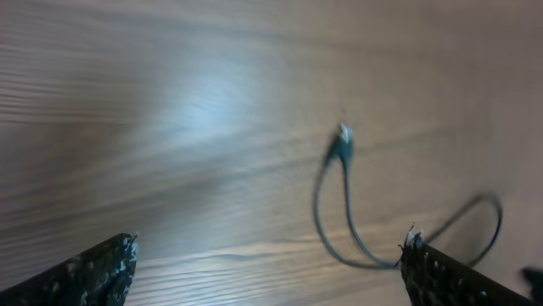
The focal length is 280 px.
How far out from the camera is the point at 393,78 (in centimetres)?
33.4

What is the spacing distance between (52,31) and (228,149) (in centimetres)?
16.2

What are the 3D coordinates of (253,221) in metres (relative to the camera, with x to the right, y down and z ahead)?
(-0.019, 0.068, 0.278)

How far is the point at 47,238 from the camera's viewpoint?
21.3 centimetres

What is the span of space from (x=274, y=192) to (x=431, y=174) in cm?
23.2

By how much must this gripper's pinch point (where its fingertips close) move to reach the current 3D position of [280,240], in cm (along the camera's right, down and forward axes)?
(1.0, 5.9, 19.7)

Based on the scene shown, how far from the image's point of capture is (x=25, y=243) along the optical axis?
8.19 inches

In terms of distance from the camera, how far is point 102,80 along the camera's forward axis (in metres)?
0.218

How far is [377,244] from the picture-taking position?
0.346 meters

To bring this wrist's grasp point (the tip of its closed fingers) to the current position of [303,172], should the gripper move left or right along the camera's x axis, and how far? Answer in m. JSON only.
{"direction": "right", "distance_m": 0.034}

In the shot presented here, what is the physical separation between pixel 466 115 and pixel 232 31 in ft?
1.145

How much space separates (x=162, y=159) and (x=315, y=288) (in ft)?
0.725

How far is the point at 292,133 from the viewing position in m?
0.287

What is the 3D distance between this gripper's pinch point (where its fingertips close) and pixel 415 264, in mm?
47

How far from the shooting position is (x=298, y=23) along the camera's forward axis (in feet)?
0.917

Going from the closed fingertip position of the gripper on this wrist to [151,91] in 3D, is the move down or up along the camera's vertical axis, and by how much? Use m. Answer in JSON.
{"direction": "up", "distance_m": 0.086}

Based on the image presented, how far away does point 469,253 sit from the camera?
1.383ft

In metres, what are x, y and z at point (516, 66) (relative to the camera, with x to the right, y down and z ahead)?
(0.383, -0.136, 0.428)

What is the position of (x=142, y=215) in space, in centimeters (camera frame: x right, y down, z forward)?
(-11.3, 5.4, 23.8)

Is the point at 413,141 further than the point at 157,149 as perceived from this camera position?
Yes

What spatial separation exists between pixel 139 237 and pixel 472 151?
17.68 inches

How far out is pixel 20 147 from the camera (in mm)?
202

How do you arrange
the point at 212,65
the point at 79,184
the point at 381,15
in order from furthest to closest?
1. the point at 381,15
2. the point at 212,65
3. the point at 79,184

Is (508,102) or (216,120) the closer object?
(216,120)

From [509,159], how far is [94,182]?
57.2 centimetres

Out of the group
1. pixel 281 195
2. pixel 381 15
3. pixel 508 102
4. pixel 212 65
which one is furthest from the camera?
pixel 508 102

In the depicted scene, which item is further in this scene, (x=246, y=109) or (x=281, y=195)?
(x=281, y=195)
